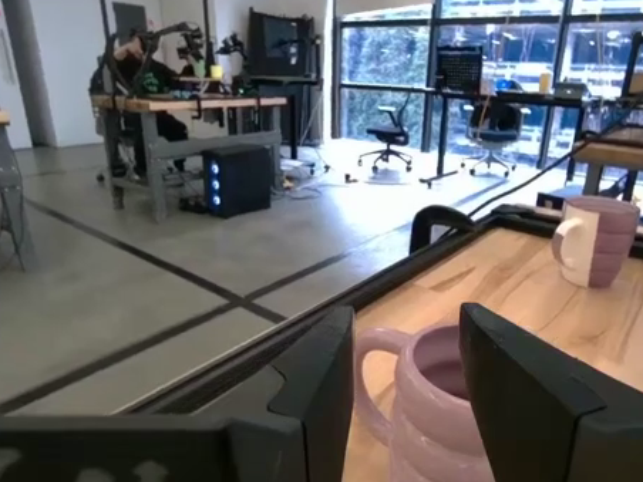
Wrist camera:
Find the real distance, not the image one, between point x=528, y=23 and point x=44, y=68.
About 4.70 m
Which has the larger distance to the camera, point x=44, y=68 or point x=251, y=168?
Point x=44, y=68
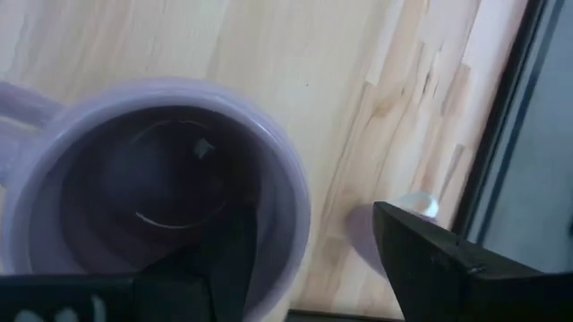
Find the real distance, not the image one, between point x=27, y=25 and point x=485, y=134.
About 0.57 m
Which has the larger distance to the camera, point x=17, y=80 or point x=451, y=246?
Point x=17, y=80
